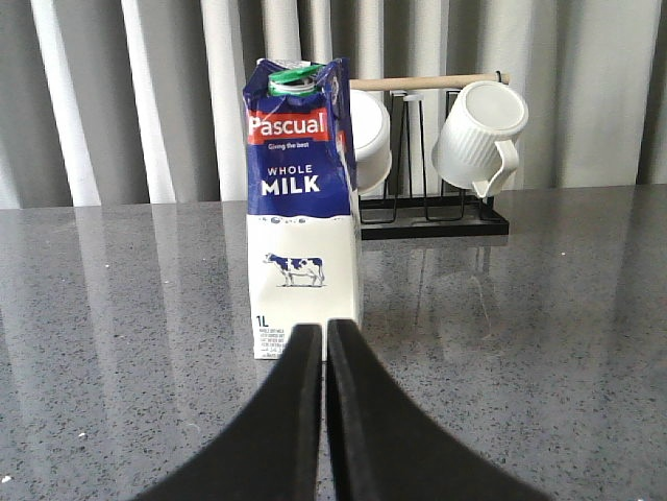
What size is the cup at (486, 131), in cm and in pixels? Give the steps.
True size ≈ 11.7 cm
Opposite edges: (460, 187), (508, 87)
Size in pixels = √((508 − 460)² + (187 − 87)²) = 111 px
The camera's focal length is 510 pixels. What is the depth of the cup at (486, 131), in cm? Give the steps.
Depth = focal length × true size ÷ size in pixels = 510 × 11.7 ÷ 111 = 53.8 cm
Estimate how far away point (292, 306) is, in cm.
33.2
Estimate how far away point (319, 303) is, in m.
0.330
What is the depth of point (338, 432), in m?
0.085
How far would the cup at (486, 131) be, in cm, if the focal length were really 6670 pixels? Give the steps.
Depth = focal length × true size ÷ size in pixels = 6670 × 11.7 ÷ 111 = 703.1 cm
